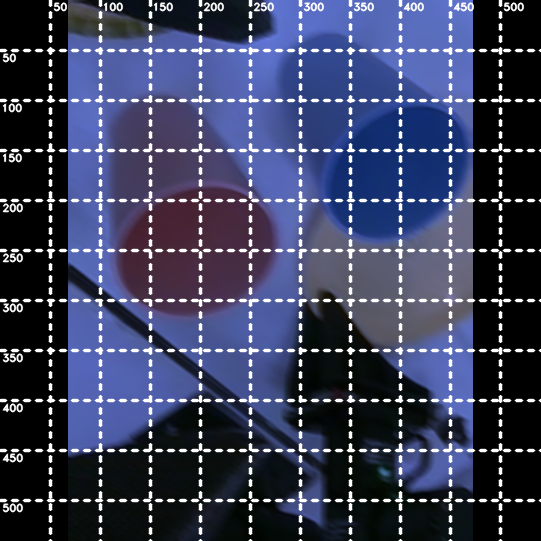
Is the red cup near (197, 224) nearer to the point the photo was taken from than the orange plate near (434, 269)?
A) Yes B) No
A
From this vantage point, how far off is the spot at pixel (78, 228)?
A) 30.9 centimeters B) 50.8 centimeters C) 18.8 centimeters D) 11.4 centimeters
B
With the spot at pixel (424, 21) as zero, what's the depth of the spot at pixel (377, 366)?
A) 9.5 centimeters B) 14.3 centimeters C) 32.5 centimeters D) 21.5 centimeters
A
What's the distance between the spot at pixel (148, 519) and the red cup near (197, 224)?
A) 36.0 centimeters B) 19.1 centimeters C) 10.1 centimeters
A
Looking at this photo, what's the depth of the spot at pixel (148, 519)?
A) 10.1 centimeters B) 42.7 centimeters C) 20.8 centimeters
A
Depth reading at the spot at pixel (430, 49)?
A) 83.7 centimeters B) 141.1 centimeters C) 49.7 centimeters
C
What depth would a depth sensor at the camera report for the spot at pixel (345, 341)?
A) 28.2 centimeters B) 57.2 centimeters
B
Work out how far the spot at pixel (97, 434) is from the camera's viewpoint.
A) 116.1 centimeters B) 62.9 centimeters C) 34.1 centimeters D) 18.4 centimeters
B
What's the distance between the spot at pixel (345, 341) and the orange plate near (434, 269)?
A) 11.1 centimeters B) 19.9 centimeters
A
